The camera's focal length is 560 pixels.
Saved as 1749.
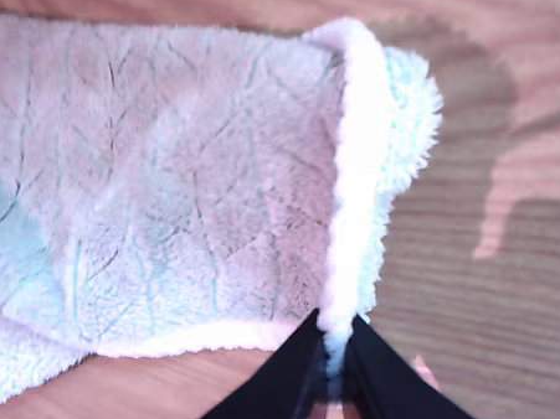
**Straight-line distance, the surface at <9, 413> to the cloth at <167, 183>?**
Approximately 0.132 m

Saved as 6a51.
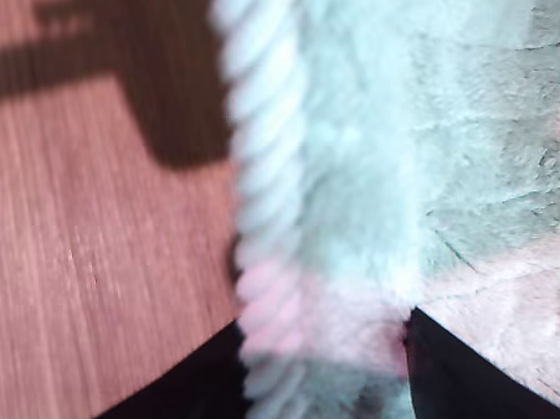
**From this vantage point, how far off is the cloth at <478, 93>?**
Approximately 0.152 m

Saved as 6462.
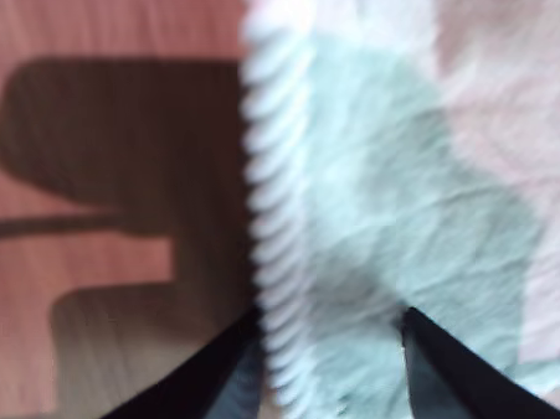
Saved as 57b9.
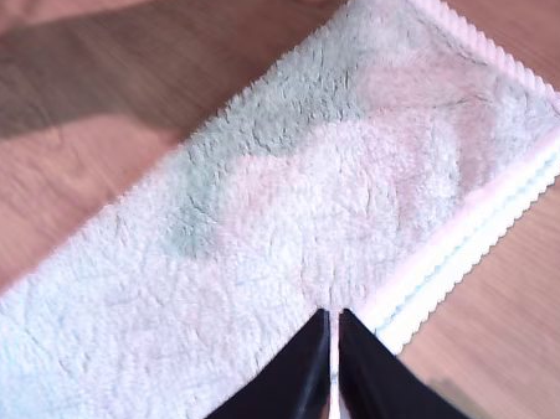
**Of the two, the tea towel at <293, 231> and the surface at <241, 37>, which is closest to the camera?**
The tea towel at <293, 231>

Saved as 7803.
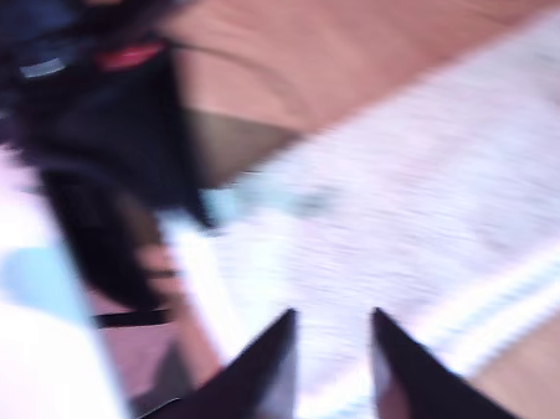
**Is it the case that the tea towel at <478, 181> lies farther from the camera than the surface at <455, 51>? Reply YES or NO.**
NO

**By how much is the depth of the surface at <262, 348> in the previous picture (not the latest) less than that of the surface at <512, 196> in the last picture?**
0.050 m

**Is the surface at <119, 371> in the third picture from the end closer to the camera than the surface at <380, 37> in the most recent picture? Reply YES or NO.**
YES

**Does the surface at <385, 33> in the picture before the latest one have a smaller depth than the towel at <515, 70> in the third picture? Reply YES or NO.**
NO

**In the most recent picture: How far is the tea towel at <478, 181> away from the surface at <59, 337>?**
Approximately 0.217 m

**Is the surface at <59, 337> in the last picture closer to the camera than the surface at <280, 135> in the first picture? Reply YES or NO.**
NO

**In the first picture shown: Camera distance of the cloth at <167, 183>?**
Approximately 0.174 m

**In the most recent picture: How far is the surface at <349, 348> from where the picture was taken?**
Approximately 0.243 m

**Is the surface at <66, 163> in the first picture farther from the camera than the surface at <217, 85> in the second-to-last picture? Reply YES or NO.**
NO

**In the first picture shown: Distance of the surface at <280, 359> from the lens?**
Approximately 0.103 m

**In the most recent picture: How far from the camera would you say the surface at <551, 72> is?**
Approximately 0.327 m

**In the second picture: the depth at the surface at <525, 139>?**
Approximately 0.150 m

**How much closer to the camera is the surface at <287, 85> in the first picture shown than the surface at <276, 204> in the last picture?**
0.143 m

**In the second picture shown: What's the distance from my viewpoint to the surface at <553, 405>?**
Approximately 0.084 m

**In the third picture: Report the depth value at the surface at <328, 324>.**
Approximately 0.132 m

